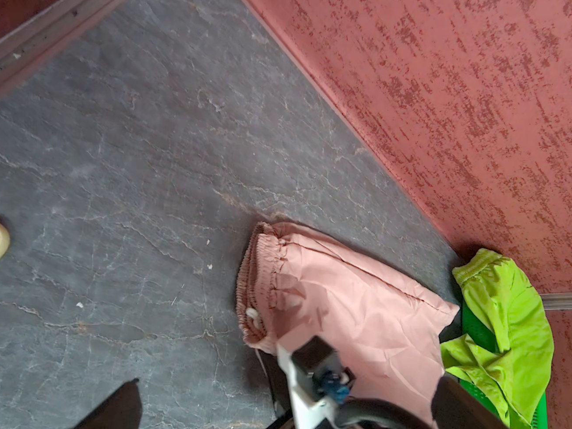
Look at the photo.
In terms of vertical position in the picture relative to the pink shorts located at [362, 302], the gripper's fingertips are further down.
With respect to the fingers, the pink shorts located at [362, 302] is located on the right.
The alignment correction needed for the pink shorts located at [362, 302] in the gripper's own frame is 0.130 m to the right and 0.239 m down.
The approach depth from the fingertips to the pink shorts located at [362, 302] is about 0.326 m.
